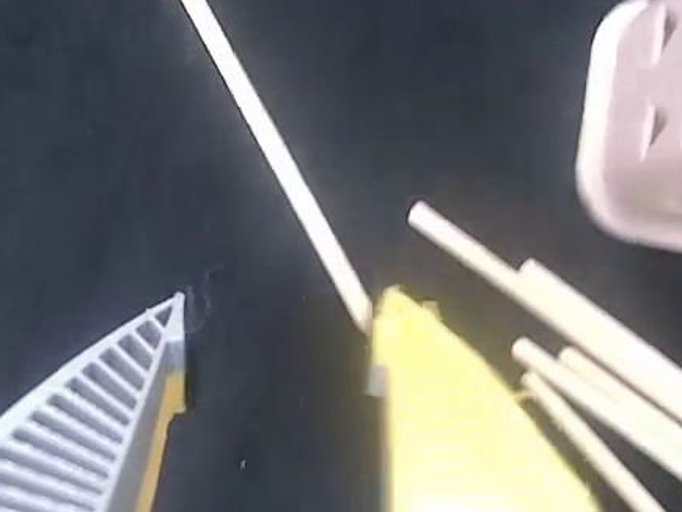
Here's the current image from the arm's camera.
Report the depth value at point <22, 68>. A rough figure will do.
The depth is 7 inches.
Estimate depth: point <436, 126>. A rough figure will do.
Its depth is about 8 inches.
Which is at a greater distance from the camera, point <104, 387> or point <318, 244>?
Farther: point <318, 244>
